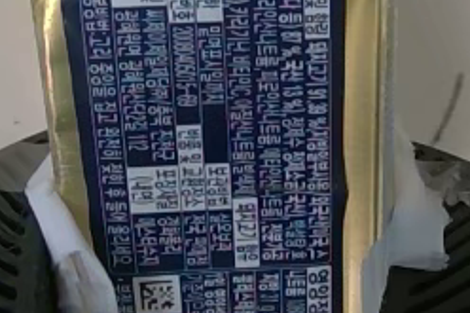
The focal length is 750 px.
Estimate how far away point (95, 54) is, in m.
0.093
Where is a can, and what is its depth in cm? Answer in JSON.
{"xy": [215, 25], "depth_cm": 9.2}
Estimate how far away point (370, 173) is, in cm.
9.9
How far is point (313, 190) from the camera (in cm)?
10.0
